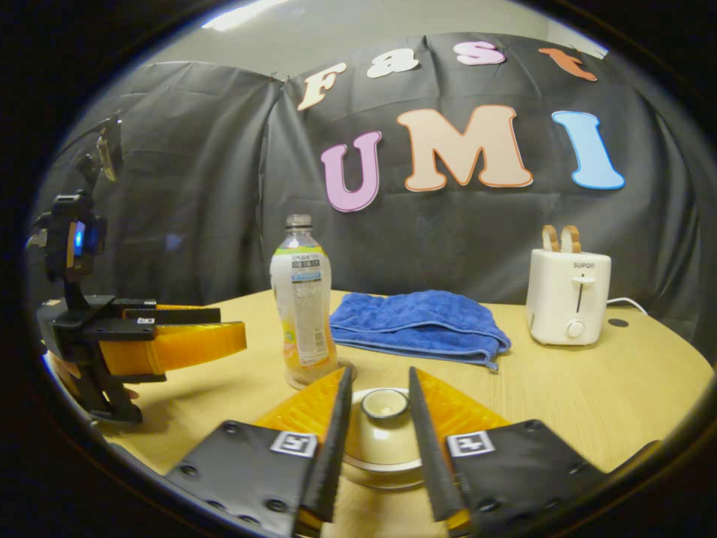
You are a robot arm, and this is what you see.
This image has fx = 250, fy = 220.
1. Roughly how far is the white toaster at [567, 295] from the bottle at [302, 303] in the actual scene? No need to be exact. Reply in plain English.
The direct distance between the white toaster at [567, 295] and the bottle at [302, 303] works out to 36 centimeters.
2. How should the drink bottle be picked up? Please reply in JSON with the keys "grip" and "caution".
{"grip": "close gently around the middle of the bottle and keep it upright", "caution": "avoid squeezing hard, as the plastic may dent"}
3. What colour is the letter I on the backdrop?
The letter I is light blue.
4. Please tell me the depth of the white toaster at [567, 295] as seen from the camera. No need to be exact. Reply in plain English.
The camera sees the white toaster at [567, 295] at a depth of 25 centimeters.
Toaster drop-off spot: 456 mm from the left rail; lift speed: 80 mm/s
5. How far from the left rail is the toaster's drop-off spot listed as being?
456 mm
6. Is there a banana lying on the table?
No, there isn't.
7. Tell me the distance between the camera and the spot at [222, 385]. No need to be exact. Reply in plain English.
The spot at [222, 385] appears at a camera distance of 25 centimeters.
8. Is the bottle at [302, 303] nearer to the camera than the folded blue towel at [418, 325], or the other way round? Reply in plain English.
The nearer to the camera, of the folded blue towel at [418, 325] and the bottle at [302, 303], is the bottle.
